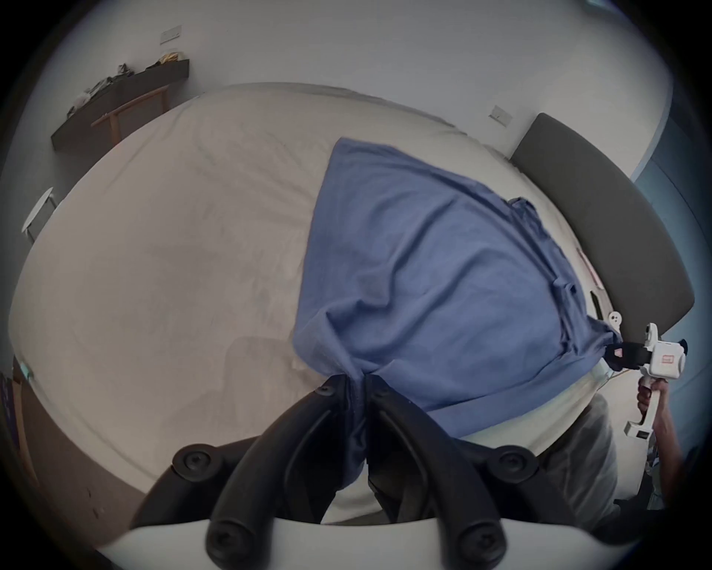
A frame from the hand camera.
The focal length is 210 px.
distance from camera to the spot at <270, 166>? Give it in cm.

27.9 centimeters

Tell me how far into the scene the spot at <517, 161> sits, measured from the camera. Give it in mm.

1048 millimeters

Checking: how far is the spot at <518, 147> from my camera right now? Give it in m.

1.011 meters

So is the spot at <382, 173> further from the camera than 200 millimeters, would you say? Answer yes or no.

yes

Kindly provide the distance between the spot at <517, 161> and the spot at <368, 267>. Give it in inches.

65.9 inches

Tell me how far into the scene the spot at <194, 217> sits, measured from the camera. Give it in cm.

19.8 centimeters

